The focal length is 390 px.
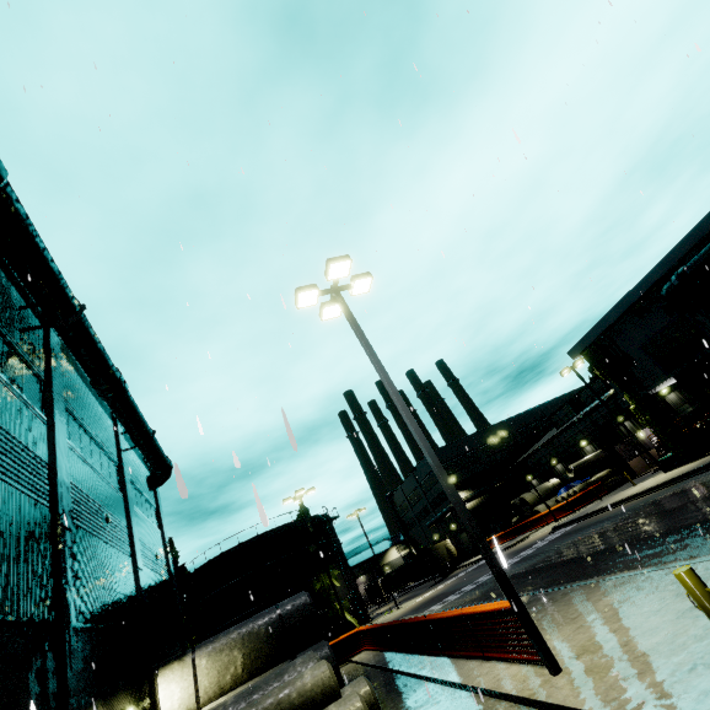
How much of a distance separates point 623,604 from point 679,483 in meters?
19.9

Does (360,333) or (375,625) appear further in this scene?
(375,625)

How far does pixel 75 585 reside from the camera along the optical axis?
10820 mm

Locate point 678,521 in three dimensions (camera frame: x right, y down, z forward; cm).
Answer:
(1170, 600, 1475)

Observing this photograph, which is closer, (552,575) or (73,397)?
(73,397)

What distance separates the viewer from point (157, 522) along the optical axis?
2545 cm

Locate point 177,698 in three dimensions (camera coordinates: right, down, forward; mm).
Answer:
(-5825, 11208, 13086)

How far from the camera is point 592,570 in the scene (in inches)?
568

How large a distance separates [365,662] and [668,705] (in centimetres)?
1780

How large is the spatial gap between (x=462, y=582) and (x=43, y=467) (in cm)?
3320

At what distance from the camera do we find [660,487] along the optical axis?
2548cm

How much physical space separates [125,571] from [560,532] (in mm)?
30171

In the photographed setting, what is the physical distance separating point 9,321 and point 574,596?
59.8ft

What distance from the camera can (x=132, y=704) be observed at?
13126 mm

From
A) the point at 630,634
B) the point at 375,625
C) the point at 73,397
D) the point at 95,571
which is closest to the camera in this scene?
the point at 630,634

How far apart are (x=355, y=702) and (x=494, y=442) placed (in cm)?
6051

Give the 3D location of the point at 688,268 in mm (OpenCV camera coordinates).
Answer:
(19522, -5120, 23410)

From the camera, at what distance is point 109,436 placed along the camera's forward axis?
763 inches

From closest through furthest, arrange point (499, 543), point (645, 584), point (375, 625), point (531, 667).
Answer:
point (531, 667)
point (645, 584)
point (375, 625)
point (499, 543)

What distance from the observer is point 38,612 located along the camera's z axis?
9.11 meters

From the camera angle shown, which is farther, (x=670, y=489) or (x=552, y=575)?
(x=670, y=489)

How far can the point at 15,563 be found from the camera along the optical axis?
8.69 m

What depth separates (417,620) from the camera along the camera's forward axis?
13561mm
